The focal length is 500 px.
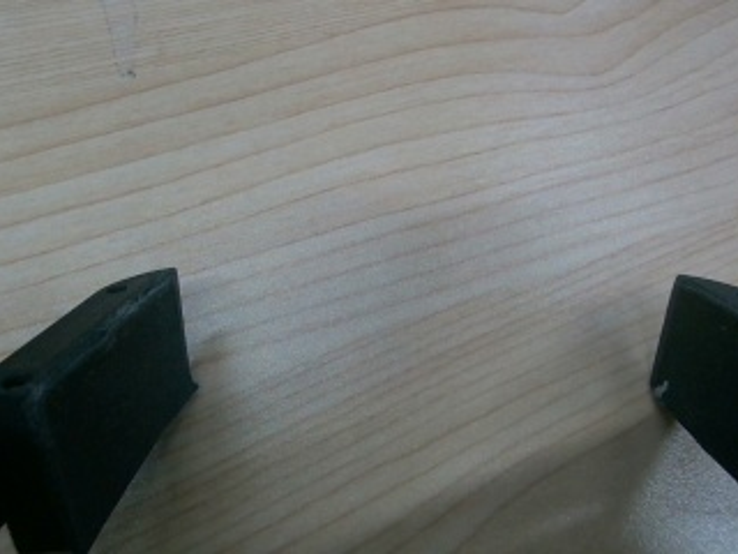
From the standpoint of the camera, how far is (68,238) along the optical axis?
0.112 m

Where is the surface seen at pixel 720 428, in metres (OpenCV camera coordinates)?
(0.053, 0.023, 0.074)

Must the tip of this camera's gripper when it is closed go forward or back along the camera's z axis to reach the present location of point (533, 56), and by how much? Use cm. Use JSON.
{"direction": "forward", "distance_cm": 2.2}

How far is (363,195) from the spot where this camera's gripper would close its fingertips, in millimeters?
29

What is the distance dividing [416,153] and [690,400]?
0.251 feet

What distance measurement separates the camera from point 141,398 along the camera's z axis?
0.243 feet

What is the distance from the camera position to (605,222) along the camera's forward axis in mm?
113

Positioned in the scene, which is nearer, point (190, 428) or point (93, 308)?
point (93, 308)

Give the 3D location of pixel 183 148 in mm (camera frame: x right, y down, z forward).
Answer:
(-45, -31, 122)

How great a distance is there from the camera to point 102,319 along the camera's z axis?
0.225 feet

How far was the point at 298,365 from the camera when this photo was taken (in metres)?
0.100

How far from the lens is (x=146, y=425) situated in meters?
0.075

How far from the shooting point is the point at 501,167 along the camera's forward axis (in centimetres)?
12.0

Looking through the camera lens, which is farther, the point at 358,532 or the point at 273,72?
the point at 273,72

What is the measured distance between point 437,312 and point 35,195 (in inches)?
3.80

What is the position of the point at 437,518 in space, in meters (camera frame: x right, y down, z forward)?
(0.012, 0.043, 0.088)

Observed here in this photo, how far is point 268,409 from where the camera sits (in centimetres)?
9.6

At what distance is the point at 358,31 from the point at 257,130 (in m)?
0.043

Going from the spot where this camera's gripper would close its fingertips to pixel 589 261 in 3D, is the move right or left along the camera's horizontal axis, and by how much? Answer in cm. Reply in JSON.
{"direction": "right", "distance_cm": 3.8}

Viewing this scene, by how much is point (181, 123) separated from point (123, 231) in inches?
1.27

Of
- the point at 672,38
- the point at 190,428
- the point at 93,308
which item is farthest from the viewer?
the point at 672,38

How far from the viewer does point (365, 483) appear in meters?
0.090

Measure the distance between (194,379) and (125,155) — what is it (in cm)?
6.0

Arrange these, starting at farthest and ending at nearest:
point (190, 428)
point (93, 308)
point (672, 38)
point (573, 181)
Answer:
1. point (672, 38)
2. point (573, 181)
3. point (190, 428)
4. point (93, 308)

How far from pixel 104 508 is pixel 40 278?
6.2 cm

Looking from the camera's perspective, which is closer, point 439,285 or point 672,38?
point 439,285

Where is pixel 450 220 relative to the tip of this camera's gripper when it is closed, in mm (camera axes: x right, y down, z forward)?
(8, -20, 0)
